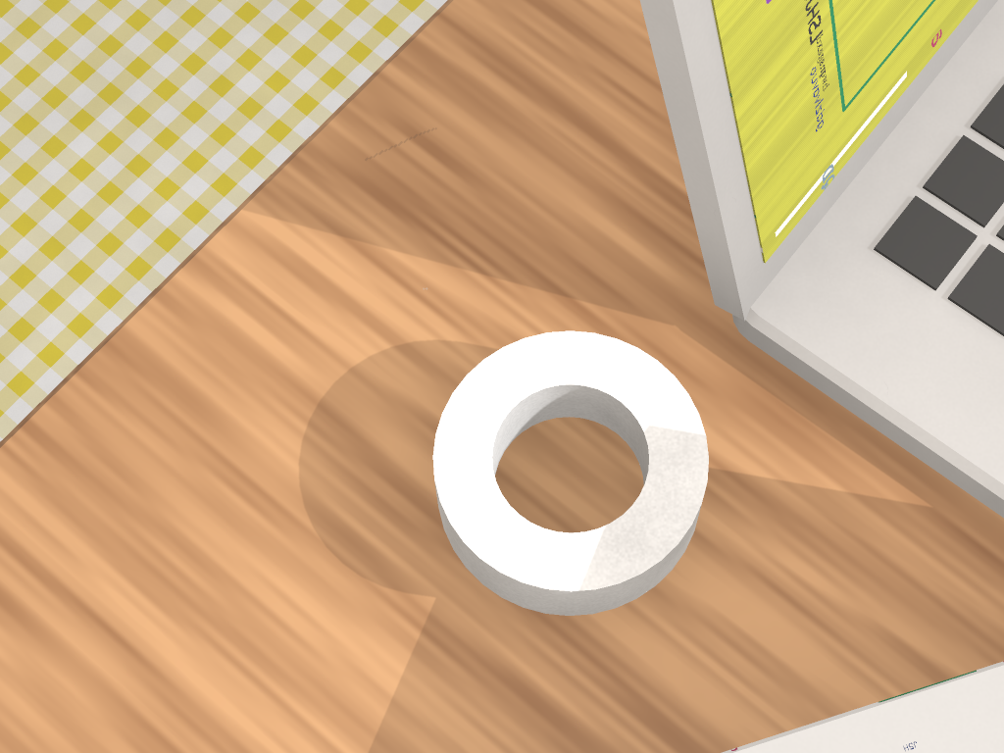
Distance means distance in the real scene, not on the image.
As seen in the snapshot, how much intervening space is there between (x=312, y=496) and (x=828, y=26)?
0.474 ft

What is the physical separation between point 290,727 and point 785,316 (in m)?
0.135

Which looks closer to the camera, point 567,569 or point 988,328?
point 567,569

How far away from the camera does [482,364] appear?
1.303 feet

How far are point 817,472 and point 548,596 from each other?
67 mm

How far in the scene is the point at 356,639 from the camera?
39.5 cm

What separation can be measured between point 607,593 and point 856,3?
0.419 ft

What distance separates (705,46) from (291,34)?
0.860 metres

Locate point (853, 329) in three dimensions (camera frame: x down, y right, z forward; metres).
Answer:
(-0.010, 0.075, 0.406)

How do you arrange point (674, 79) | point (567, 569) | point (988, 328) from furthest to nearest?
1. point (988, 328)
2. point (567, 569)
3. point (674, 79)

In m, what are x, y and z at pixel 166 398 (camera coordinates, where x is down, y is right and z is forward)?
(0.005, -0.073, 0.416)

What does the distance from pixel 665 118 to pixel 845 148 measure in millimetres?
49

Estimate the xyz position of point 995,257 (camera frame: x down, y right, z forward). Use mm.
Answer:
(-26, 106, 411)

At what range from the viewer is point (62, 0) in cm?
118.3

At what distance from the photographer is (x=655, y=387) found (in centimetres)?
39.5

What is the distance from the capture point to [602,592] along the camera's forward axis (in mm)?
382

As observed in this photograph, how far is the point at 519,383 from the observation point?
39.5 centimetres

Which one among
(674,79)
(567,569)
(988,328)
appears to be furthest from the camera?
(988,328)

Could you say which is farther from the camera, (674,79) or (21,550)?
(21,550)

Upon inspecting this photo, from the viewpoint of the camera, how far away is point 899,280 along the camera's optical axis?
1.347 ft

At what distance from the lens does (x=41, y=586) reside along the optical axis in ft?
1.314

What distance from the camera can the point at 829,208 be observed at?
0.417m

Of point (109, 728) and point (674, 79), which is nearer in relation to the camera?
point (674, 79)
